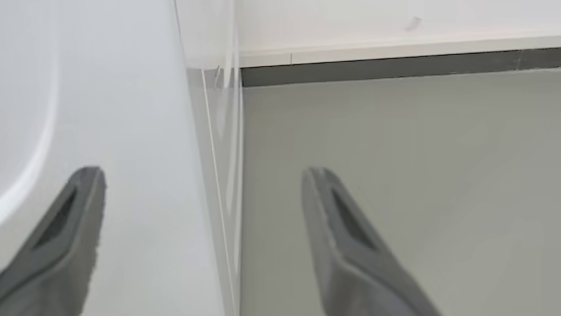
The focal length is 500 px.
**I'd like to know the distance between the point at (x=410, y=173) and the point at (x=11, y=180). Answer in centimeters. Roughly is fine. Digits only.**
60

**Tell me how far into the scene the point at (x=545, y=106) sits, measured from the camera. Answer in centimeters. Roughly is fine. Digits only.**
91

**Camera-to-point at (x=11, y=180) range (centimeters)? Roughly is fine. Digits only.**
34

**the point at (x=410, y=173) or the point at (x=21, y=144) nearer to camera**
point at (x=21, y=144)

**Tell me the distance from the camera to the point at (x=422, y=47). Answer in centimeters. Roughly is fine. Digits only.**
94

